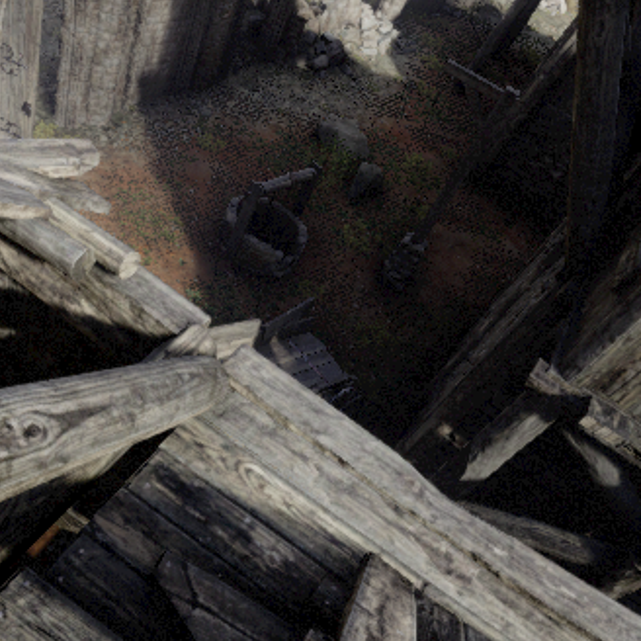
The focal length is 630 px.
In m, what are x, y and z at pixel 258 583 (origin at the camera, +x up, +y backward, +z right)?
(-1.71, -3.81, -0.40)

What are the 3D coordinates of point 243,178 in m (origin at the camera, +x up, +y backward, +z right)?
(3.48, -16.75, -2.10)

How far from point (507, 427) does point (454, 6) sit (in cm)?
2978

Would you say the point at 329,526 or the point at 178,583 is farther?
the point at 329,526

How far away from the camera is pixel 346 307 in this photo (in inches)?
592

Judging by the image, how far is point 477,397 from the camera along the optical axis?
9.65m

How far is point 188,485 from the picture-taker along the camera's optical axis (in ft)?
13.5

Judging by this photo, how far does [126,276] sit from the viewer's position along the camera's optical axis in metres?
4.71

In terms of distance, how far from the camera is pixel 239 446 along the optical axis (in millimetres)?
4507

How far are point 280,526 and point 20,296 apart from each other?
3551 millimetres

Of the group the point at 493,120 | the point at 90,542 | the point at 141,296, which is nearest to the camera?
the point at 90,542

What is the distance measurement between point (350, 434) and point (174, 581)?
2.01m

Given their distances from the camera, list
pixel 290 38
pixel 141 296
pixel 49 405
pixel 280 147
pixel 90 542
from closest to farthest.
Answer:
pixel 49 405 < pixel 90 542 < pixel 141 296 < pixel 280 147 < pixel 290 38

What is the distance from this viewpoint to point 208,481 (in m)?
4.19

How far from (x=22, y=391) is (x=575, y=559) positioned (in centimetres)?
703

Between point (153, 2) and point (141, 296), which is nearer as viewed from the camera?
point (141, 296)

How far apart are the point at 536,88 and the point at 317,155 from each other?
6242mm

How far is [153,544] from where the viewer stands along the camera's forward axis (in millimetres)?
3713

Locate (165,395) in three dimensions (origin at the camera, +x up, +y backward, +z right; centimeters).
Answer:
(-45, -358, -93)

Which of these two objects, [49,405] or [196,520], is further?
[196,520]

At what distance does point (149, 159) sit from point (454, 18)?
792 inches

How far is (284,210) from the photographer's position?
1549 cm

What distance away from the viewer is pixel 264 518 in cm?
416
